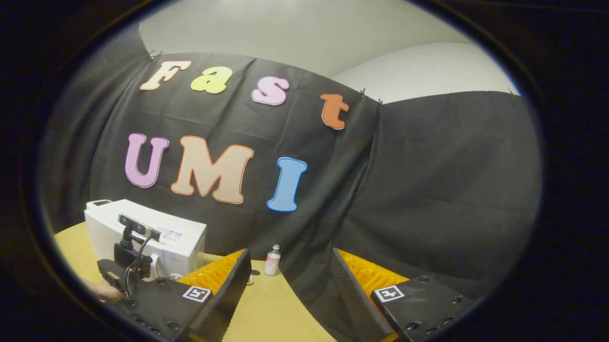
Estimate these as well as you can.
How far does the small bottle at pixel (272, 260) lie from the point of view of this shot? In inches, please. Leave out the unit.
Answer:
26.4
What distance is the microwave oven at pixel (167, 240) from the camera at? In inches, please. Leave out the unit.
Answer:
12.7
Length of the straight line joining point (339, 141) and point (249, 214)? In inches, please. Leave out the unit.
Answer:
27.9
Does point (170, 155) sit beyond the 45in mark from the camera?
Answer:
No.
